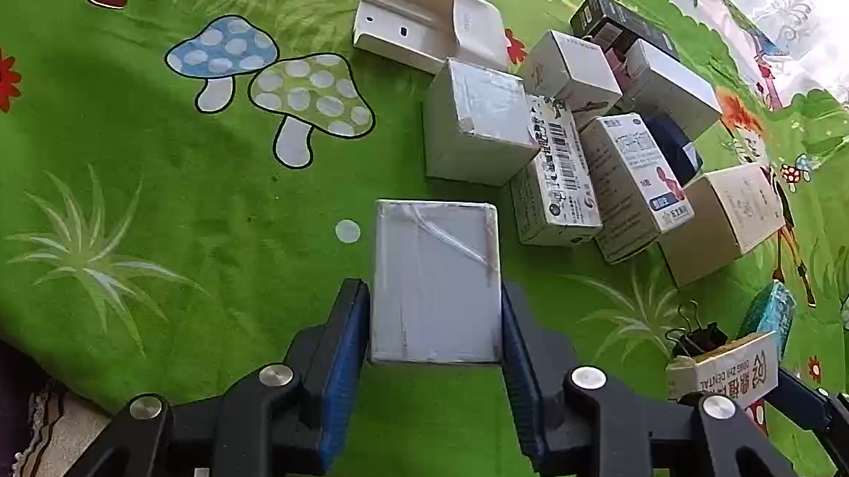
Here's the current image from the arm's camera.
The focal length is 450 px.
1. With the plain white box at (435,278) as the reference, is the green cartoon cloth at (96,136) to its left or right in the image?
left
2. width of the plain white box at (435,278) less than 20 mm?
nope
3. Compared with the plain white box at (435,278), is the green cartoon cloth at (96,136) down or up in the picture?
up
